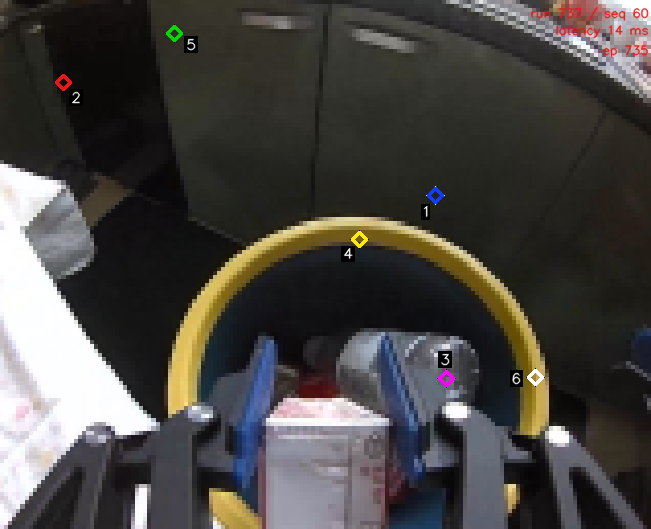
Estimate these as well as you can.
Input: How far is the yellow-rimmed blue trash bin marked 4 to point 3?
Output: 115 mm
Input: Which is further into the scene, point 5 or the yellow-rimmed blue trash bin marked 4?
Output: Point 5, I'd say.
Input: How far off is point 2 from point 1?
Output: About 1155 mm, straight-line.
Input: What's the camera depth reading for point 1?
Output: Roughly 549 mm.
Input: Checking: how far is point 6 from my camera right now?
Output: 186 mm.
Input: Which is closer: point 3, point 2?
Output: Point 3 is nearer the lens.
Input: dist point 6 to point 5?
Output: Around 742 mm.
